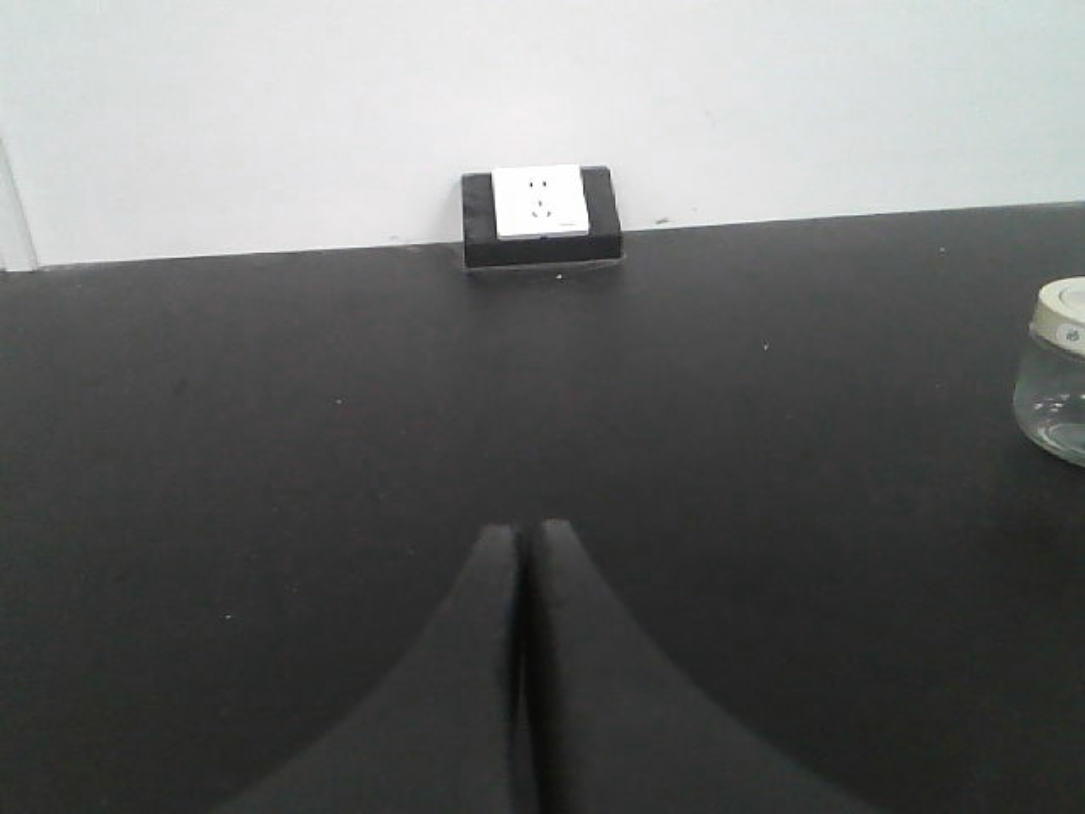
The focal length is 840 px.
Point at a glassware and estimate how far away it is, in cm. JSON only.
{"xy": [1060, 372], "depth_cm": 41.6}
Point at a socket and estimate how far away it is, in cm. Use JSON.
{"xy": [539, 214], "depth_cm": 76.7}
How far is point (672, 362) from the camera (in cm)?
57.0
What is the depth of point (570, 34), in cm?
76.5
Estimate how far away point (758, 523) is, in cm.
40.2
